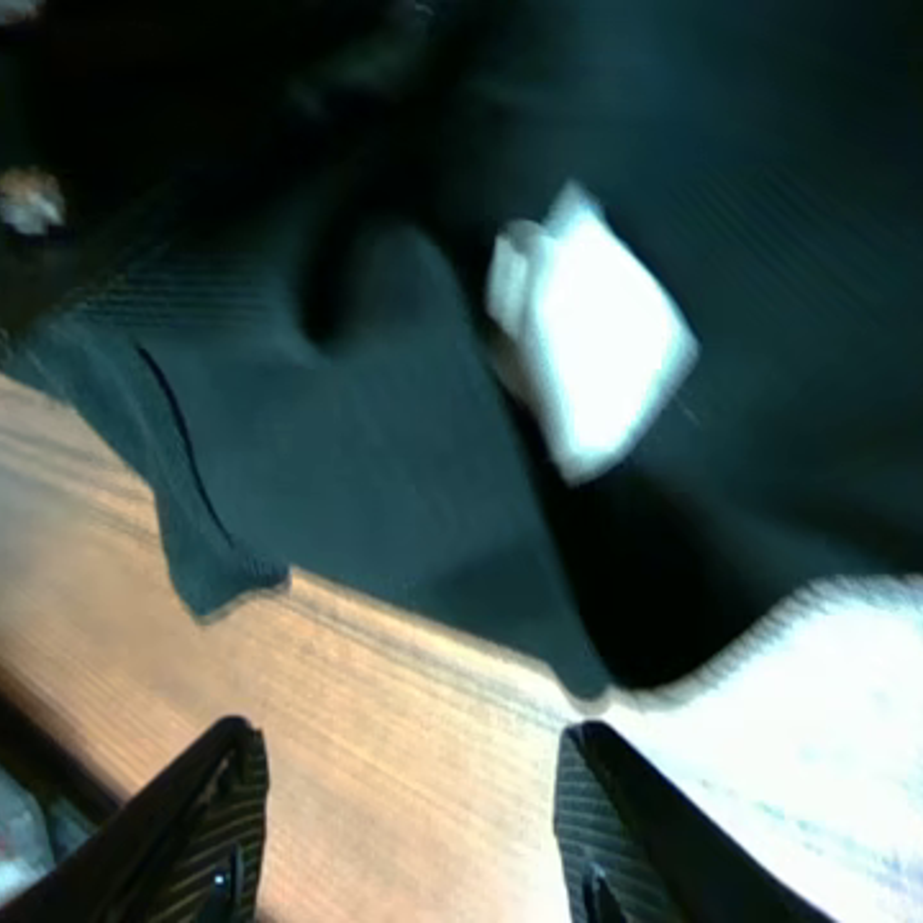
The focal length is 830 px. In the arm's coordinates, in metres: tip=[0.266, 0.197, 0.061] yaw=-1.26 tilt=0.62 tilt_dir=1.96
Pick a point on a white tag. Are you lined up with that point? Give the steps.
White tag: pixel (606, 347)
Where the gripper would land if it went straight down: (635, 517)
Error right in the image ≈ -0.009 m
Error up in the image ≈ 0.028 m
Image right, in the arm's axes = (cos(yaw), sin(yaw)) = (cos(-1.26), sin(-1.26)) = (0.306, -0.952)
Image up, in the arm's axes = (-sin(yaw), cos(yaw)) = (0.952, 0.306)
Move = error right · image right + error up · image up = -0.009 · (0.306, -0.952) + 0.028 · (0.952, 0.306) = (0.024, 0.017) m
Target = tip + move = (0.266, 0.197) + (0.024, 0.017) = (0.290, 0.214) m
Length of the move = √(0.024² + 0.017²) = 0.029 m
Lined up (within 0.02 m)? 0.029 ≥ 0.02, so no
